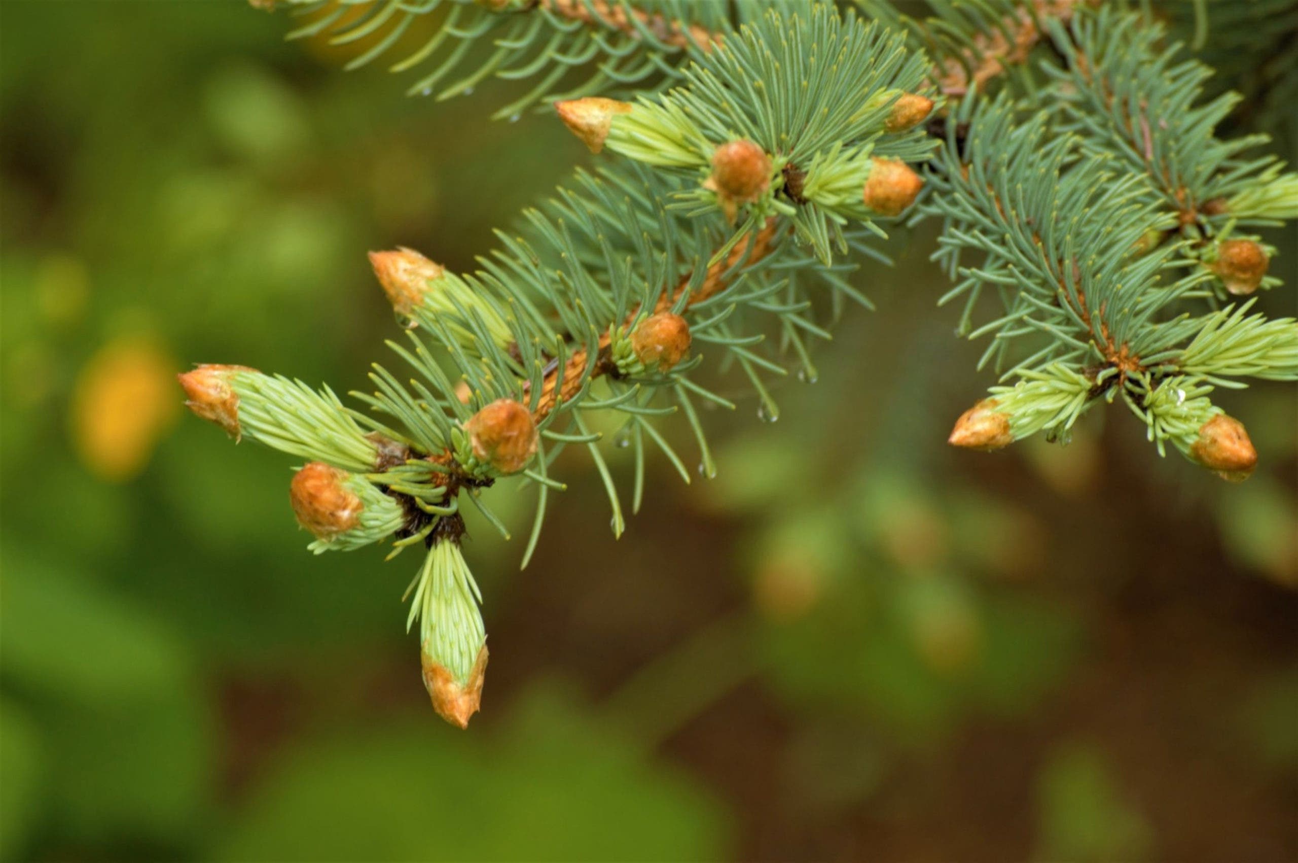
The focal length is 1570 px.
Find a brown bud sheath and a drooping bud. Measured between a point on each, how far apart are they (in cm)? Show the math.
Brown bud sheath: at (452, 690), depth ~ 18.1 cm
Drooping bud: at (448, 628), depth ~ 18.4 cm
Difference in the image plane ~ 0.7 cm
Depth difference = 18.4 - 18.1 = 0.3 cm
Straight-line distance = sqrt(difference in the image plane**2 + depth difference**2) = sqrt(0.7**2 + 0.3**2) = 0.8 cm
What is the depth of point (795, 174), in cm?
19.5
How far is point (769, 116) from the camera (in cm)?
19.4
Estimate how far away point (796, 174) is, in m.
0.195
